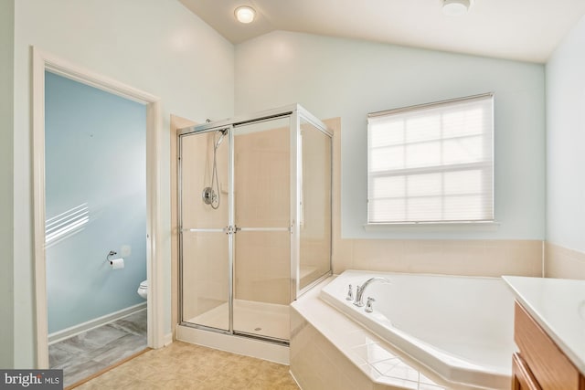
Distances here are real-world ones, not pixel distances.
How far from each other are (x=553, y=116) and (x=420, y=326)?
167 centimetres

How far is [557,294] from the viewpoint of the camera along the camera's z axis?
0.93 meters

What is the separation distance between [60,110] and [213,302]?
2.21 metres

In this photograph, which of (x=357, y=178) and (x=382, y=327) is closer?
(x=382, y=327)

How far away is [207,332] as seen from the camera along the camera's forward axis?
8.09 feet

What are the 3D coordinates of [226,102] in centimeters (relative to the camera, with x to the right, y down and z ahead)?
(-72, -101, 334)

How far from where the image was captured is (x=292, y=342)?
1.99 meters

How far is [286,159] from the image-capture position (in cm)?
238

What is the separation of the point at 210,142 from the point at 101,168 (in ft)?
4.33

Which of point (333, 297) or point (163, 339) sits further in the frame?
point (163, 339)

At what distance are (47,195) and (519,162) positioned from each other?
12.6 feet

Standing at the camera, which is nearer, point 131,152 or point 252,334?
point 252,334

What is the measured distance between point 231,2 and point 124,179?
2.09m

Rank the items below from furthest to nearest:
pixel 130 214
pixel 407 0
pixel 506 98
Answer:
pixel 130 214 → pixel 506 98 → pixel 407 0

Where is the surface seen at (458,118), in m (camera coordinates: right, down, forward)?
(1.28, -0.59, 2.36)

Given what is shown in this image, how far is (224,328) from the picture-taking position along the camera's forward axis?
2451mm

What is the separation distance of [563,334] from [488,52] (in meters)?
2.24

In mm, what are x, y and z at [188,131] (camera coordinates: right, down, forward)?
(-893, -543, 2627)

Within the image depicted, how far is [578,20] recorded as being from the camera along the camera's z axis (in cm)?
166

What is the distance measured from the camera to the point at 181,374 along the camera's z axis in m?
2.04

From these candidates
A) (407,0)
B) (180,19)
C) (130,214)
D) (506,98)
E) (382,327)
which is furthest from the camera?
(130,214)

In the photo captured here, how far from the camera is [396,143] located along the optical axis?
101 inches

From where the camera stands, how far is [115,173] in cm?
321
